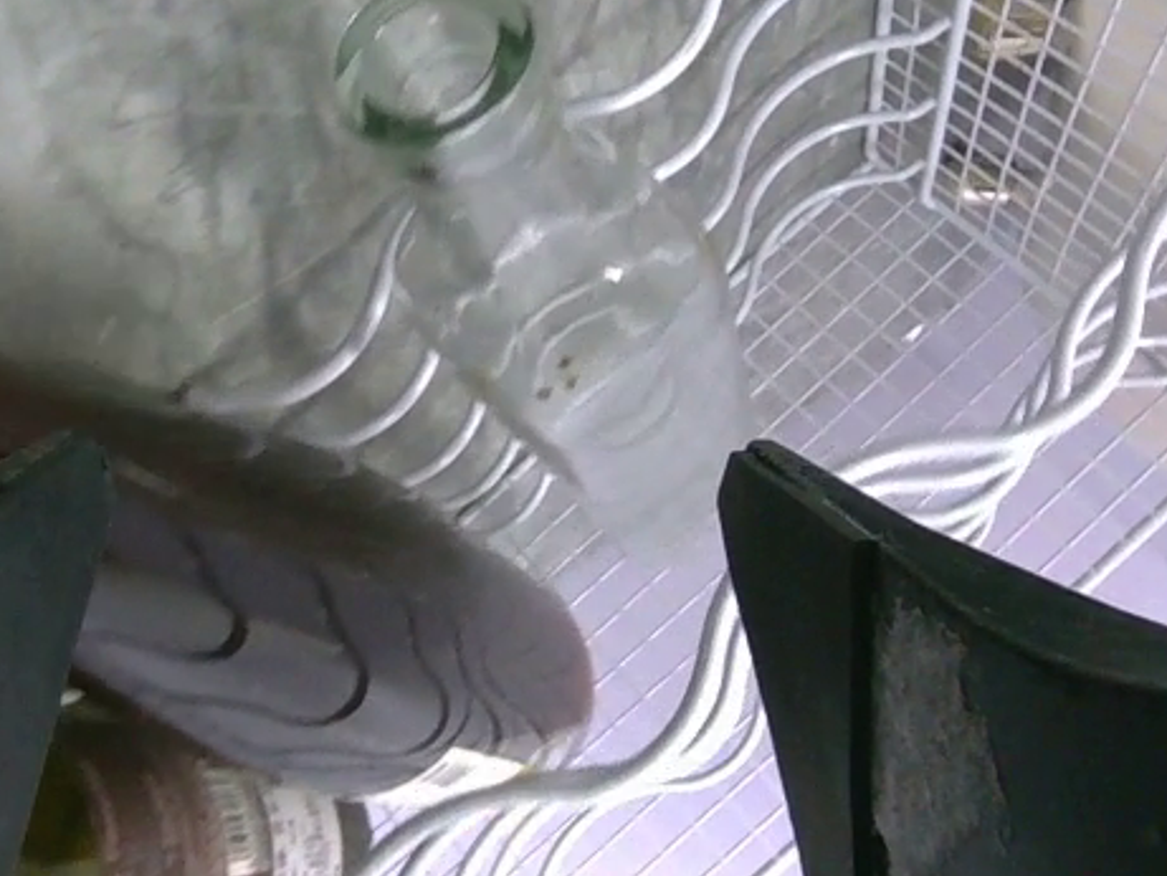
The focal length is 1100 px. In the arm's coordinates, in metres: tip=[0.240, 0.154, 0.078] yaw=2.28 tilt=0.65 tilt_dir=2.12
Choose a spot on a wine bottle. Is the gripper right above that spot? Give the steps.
Wine bottle: at (178, 844)
Where the gripper would land: (159, 143)
Gap right in the image ≈ -0.063 m
Gap up in the image ≈ -0.144 m
Image right, in the arm's axes = (cos(yaw), sin(yaw)) = (cos(2.28), sin(2.28)) = (-0.651, 0.759)
Image up, in the arm's axes = (-sin(yaw), cos(yaw)) = (-0.759, -0.651)
Move = gap right · image right + gap up · image up = -0.063 · (-0.651, 0.759) + (-0.144) · (-0.759, -0.651) = (0.150, 0.046) m
Target = tip + move = (0.240, 0.154) + (0.150, 0.046) = (0.390, 0.200) m
Length of the move = √(0.150² + 0.046²) = 0.157 m
Lined up (within 0.02 m)? 0.157 ≥ 0.02, so no
